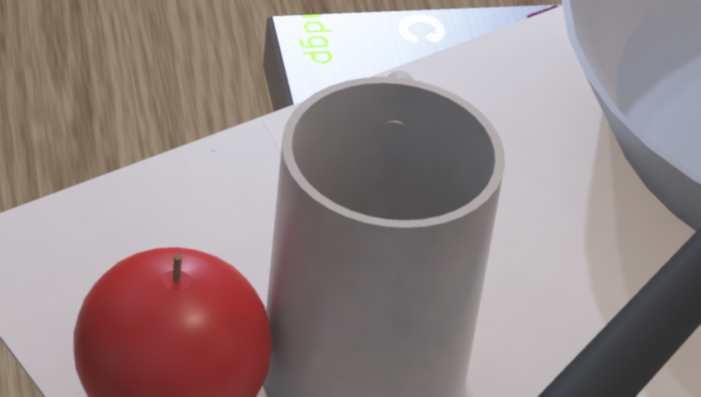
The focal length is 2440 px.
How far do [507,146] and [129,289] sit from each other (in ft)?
0.661

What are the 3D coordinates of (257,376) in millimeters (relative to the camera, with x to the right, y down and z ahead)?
(-29, 56, 764)

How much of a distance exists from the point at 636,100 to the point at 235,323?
0.235 m

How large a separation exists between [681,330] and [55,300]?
0.213 metres

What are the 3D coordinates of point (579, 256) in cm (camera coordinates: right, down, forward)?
(8.1, 2.1, 86.5)

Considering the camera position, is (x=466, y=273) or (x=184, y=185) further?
(x=184, y=185)

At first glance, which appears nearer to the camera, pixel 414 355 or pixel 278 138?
pixel 414 355

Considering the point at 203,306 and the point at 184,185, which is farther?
the point at 184,185

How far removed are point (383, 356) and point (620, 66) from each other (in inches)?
8.90

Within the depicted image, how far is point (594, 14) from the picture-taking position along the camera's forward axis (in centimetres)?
92.6

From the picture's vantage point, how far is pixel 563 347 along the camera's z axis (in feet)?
2.728

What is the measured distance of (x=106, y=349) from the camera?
75.1cm

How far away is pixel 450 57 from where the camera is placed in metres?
0.940

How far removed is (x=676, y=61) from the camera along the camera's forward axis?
94.4 centimetres

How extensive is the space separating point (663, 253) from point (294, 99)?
0.151 m

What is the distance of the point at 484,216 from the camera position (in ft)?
2.417

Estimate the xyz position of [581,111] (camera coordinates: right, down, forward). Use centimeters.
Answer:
(8.8, -3.3, 92.3)

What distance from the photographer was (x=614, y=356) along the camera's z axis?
74.0 cm

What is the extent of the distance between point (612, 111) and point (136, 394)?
210 millimetres

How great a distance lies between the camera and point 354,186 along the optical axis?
31.38 inches

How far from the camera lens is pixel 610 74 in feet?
3.037
